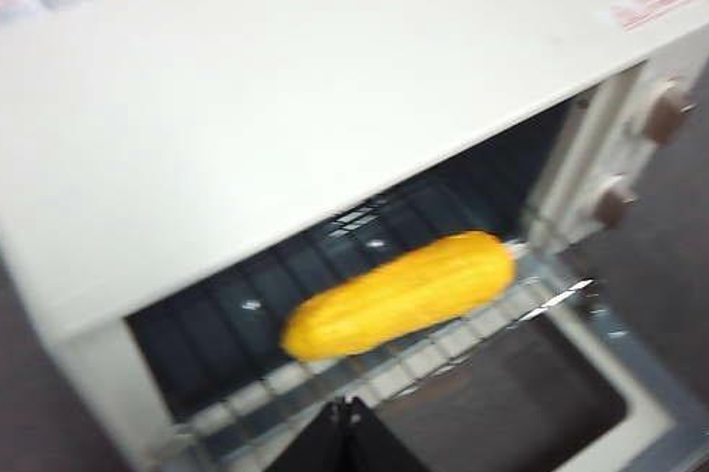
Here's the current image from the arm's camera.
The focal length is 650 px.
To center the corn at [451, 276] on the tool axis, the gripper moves 56 millimeters to the right and 46 millimeters down.
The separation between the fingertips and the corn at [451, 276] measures 236 millimeters.
